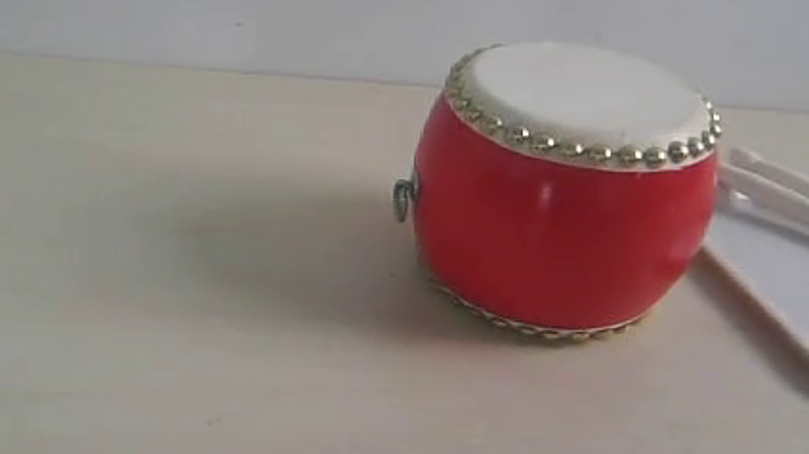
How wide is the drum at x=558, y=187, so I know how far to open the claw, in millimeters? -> 131mm
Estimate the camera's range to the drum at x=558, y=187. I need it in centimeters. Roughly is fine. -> 38cm
